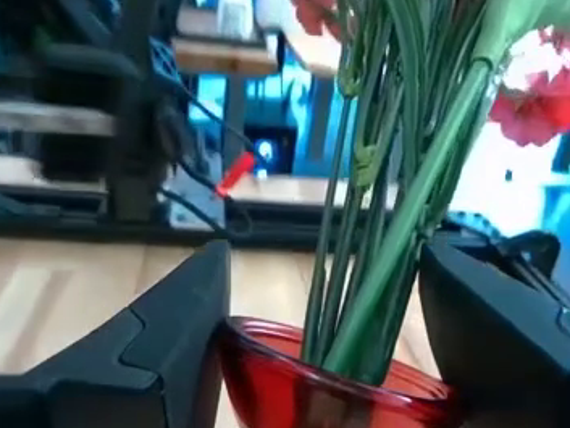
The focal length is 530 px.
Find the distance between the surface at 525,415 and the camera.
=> 7.1 cm
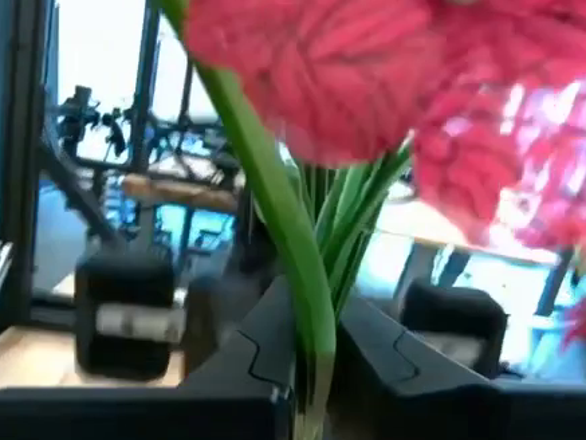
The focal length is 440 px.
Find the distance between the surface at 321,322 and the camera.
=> 7.6 cm
